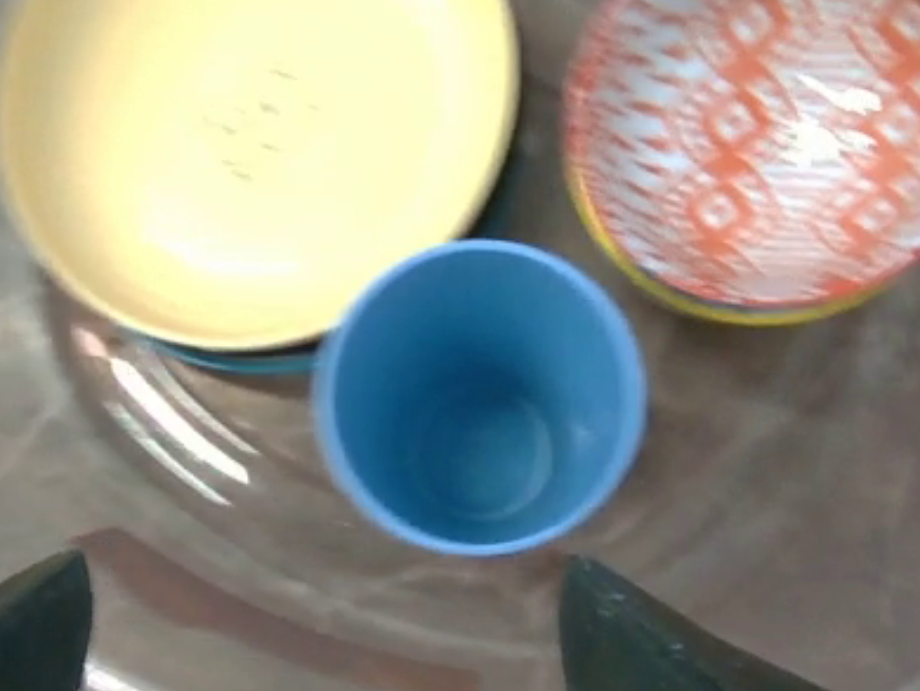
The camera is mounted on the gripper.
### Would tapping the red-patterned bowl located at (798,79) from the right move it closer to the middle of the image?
Yes

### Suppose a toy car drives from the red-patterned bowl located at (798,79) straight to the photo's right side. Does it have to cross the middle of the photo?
No

